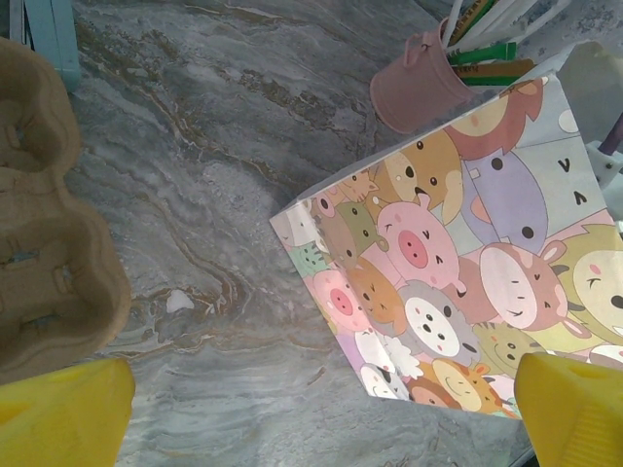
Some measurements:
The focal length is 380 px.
After a quarter turn to the left, which edge would the brown pulp cup carrier be closer to, the bottom or top?
=> bottom
If the brown pulp cup carrier were moved to the opposite side of the gripper, would it then be to the right of the gripper from the camera's view?
=> yes
